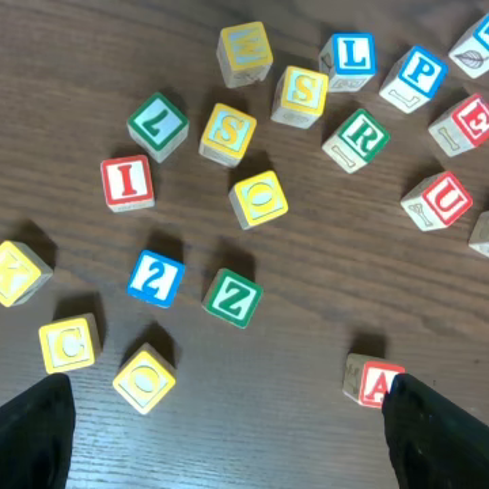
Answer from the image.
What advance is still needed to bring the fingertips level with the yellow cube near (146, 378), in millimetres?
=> 141 millimetres
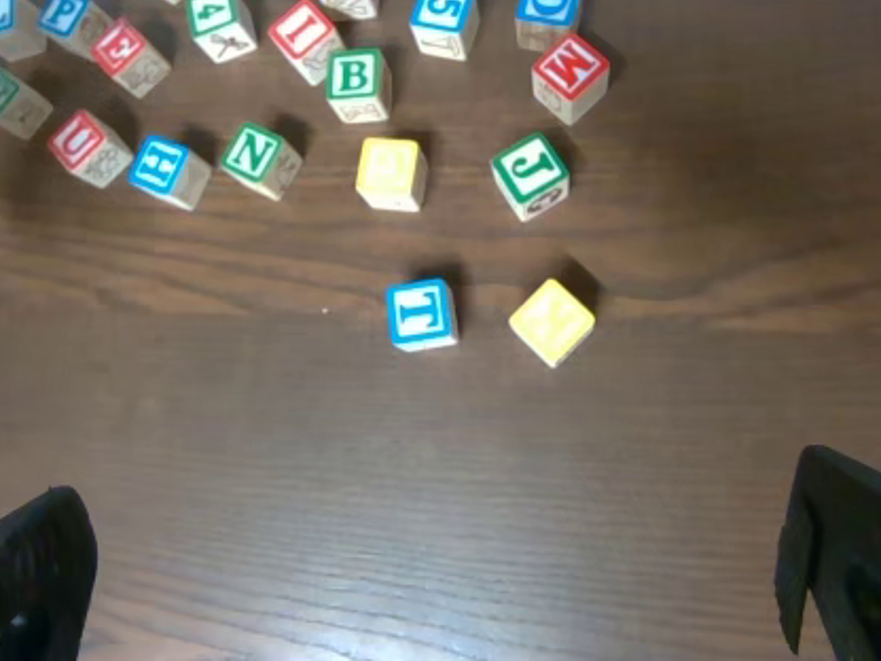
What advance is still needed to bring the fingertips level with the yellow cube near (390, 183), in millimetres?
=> 277 millimetres
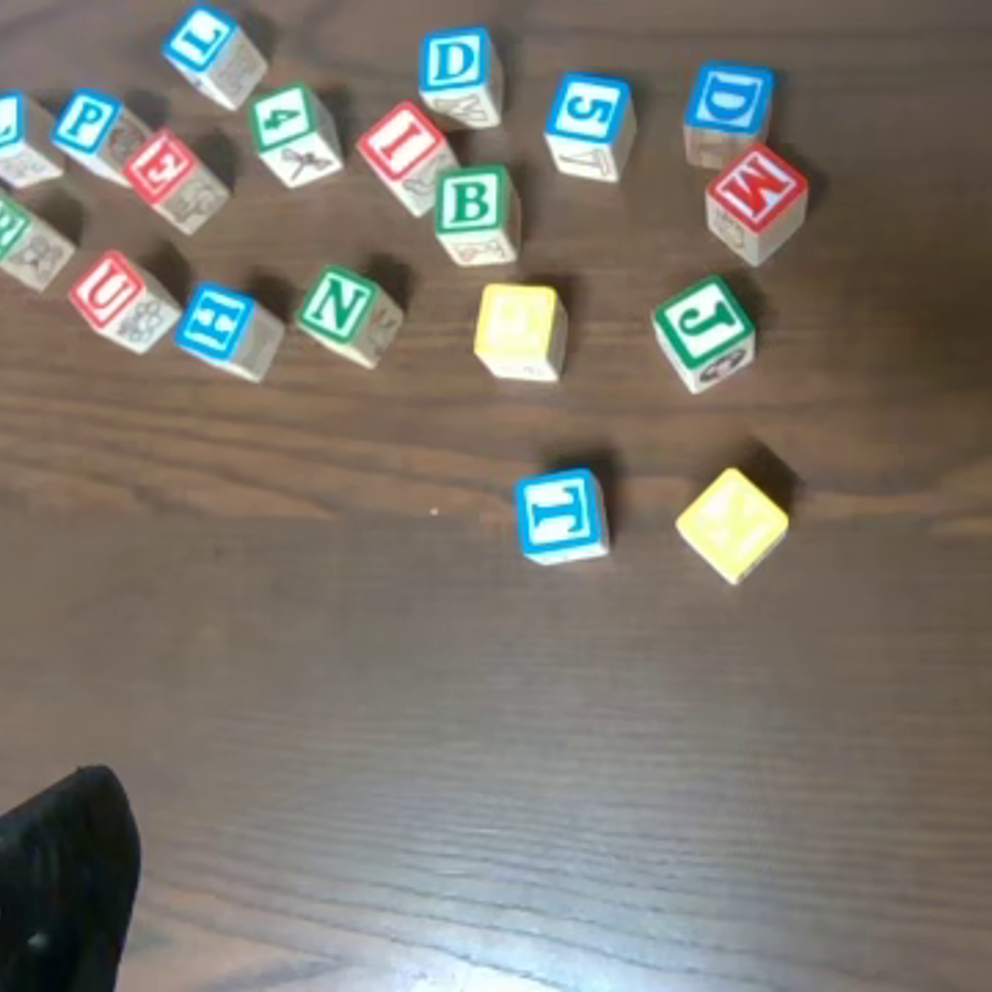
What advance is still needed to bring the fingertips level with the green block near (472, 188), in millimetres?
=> 322 millimetres
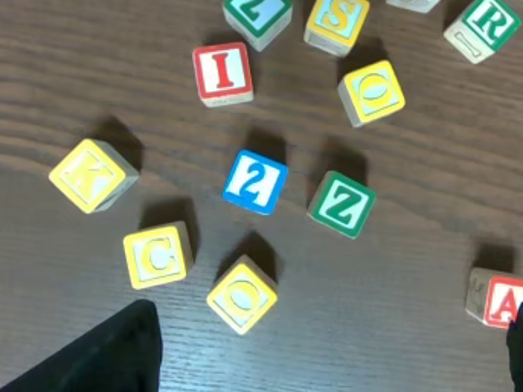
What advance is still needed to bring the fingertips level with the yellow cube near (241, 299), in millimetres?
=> 142 millimetres
